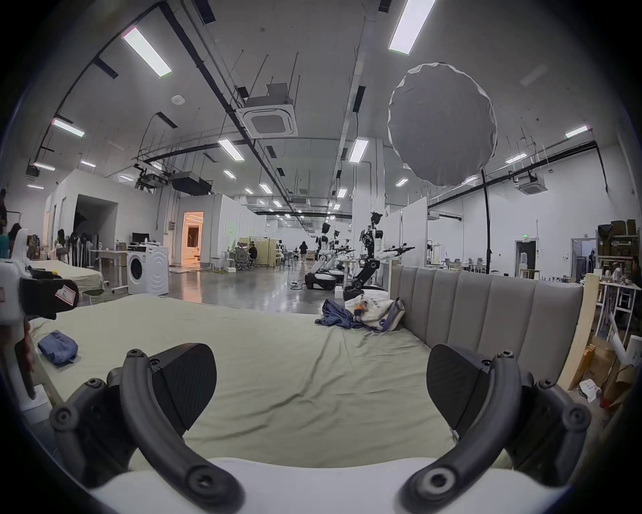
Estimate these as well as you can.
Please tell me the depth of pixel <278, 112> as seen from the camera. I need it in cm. 265.5
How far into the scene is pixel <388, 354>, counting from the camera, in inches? 26.5
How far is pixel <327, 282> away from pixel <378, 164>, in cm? 476.3
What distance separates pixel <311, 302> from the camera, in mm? 3286
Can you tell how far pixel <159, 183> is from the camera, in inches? 219.7
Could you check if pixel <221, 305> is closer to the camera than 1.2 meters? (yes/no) no
